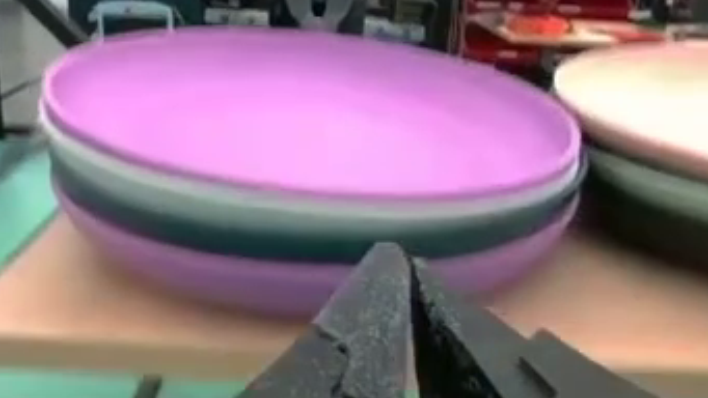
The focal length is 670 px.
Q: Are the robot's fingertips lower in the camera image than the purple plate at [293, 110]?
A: Yes
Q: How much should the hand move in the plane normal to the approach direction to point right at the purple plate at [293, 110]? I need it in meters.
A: 0.027 meters left, 0.031 meters down
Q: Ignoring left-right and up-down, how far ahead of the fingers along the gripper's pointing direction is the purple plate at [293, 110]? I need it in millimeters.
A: Approx. 188 millimeters
